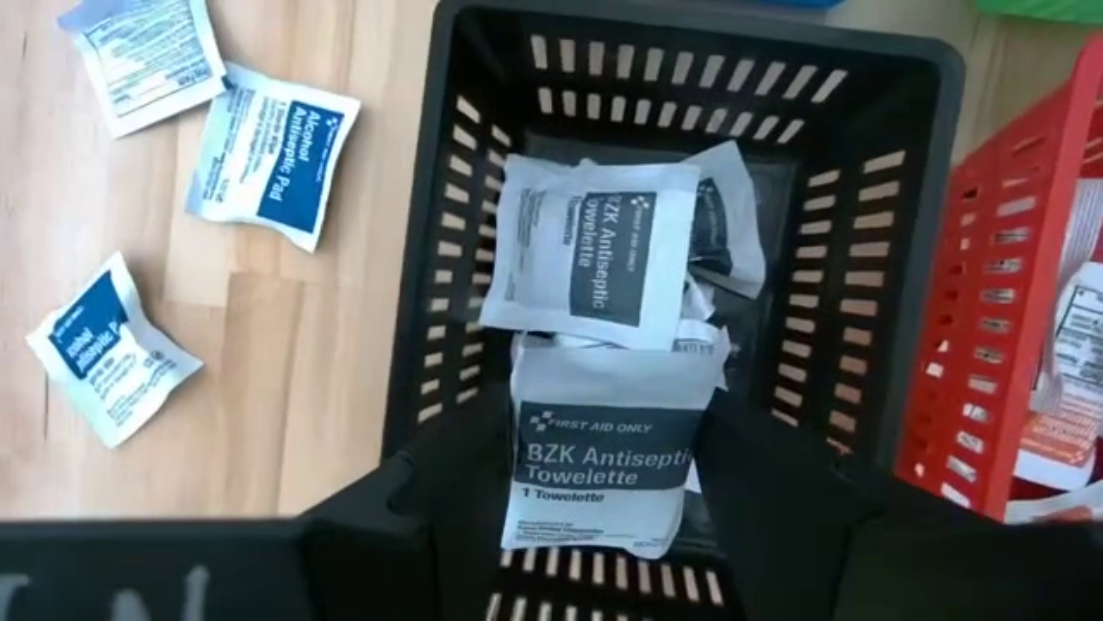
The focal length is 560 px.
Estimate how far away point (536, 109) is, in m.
0.160
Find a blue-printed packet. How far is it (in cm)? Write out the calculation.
Location: (116, 364)
Endpoints: (72, 300), (160, 406)
Apparent span = √((160 - 72)² + (406 - 300)²) = 138 px
Physical span ≈ 4.5 cm
Depth = focal length · physical span / apparent span = 560 · 4.5 / 138 = 18.3 cm
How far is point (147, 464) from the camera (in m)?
0.189
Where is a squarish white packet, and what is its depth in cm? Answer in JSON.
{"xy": [143, 40], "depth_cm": 17.7}
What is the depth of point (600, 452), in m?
0.101
